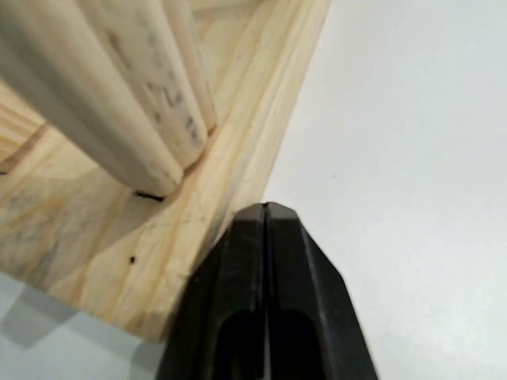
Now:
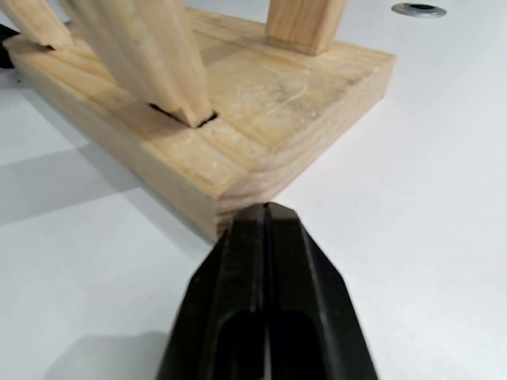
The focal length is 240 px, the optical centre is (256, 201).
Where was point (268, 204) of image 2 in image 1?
on the gripper
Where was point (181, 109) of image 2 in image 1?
moved
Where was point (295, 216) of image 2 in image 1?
on the gripper
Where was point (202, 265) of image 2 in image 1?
on the gripper
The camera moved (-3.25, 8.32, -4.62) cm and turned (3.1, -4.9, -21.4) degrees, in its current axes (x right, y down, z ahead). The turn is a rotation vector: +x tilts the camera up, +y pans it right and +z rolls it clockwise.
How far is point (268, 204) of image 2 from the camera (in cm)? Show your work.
In image 1: it moves with the camera, so can't triangulate
Estimated depth: about 8.1 cm
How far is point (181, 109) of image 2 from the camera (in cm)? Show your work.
In image 1: it moved, so can't triangulate
Estimated depth: about 9.5 cm
